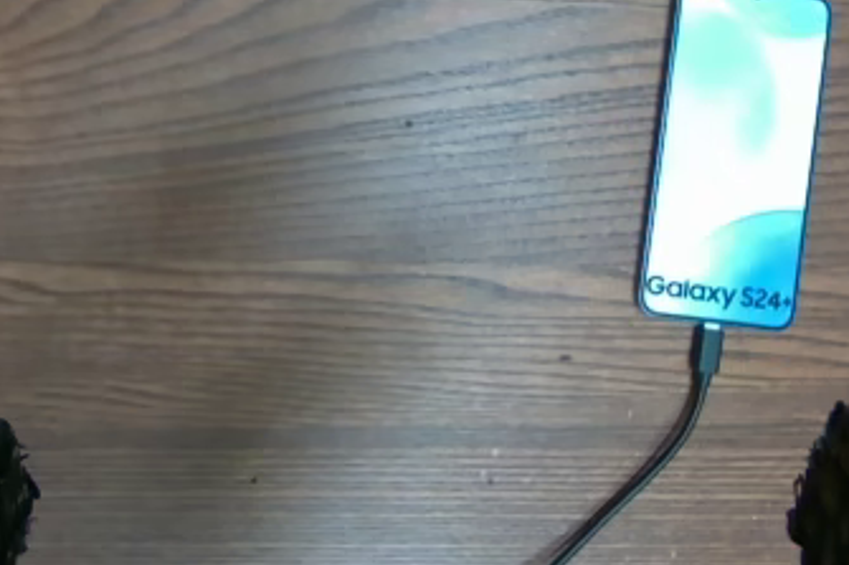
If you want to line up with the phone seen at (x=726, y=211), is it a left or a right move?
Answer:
Right.
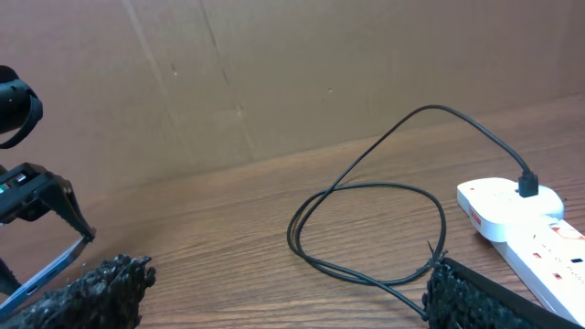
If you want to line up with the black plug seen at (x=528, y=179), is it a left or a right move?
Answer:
Right.
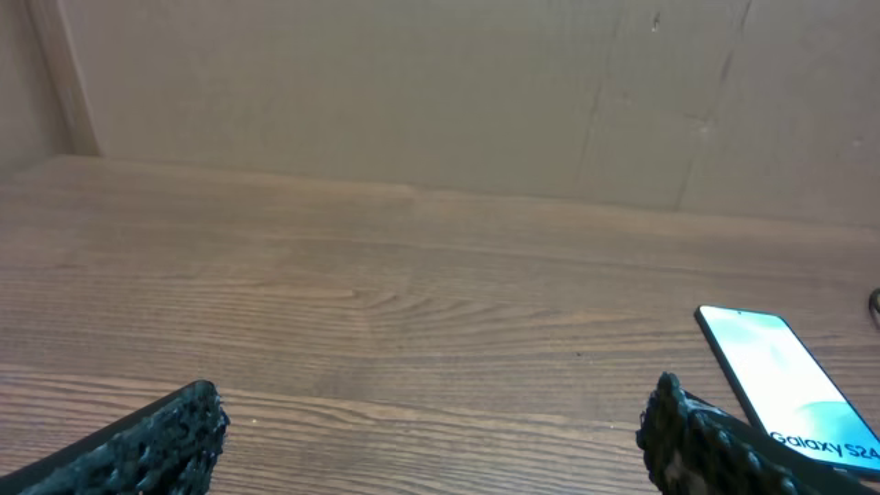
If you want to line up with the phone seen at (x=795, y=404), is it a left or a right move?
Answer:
Right.
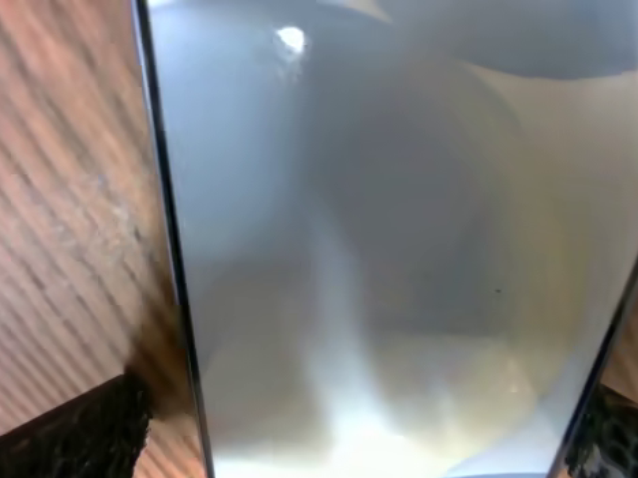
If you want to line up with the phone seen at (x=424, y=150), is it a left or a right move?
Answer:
Right.
